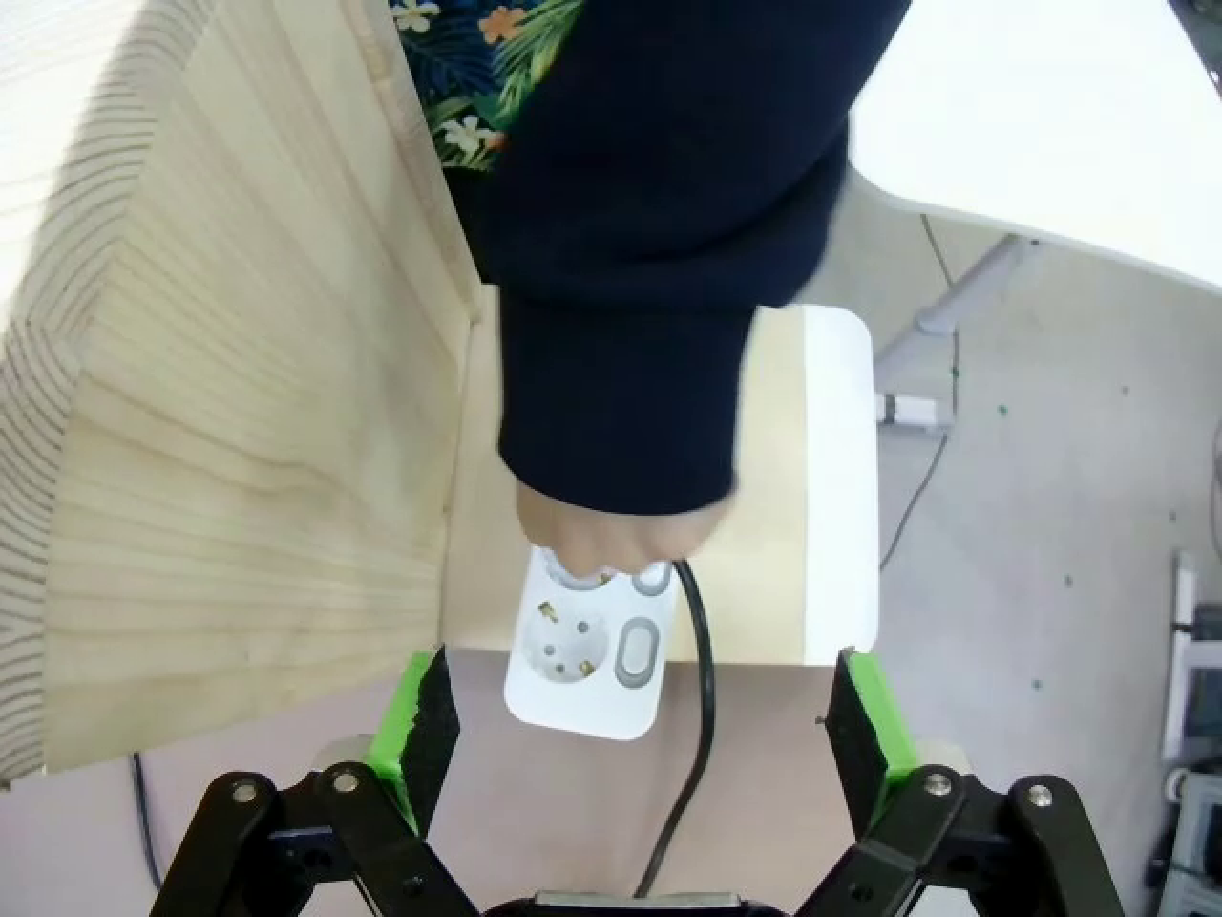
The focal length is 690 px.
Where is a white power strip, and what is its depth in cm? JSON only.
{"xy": [592, 639], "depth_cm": 30.0}
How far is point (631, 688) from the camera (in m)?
0.30
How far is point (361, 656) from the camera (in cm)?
22.1
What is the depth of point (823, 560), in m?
0.35
